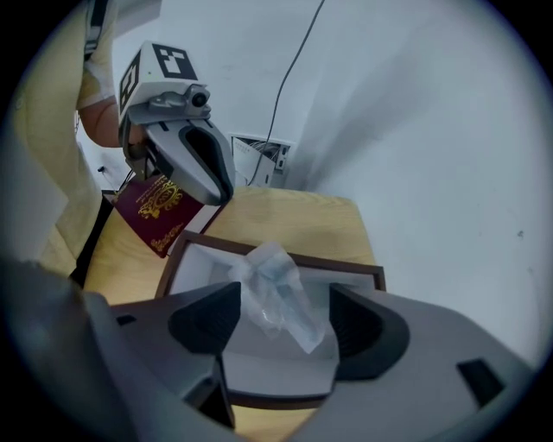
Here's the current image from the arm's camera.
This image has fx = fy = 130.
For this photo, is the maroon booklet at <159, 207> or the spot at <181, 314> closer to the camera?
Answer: spot at <181, 314>
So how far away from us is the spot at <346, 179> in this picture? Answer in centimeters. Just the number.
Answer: 33.8
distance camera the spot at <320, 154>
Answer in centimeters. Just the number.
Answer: 51.2
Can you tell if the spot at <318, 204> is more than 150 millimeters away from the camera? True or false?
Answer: True.
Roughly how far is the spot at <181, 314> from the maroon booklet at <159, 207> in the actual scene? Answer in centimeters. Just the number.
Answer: 20.6
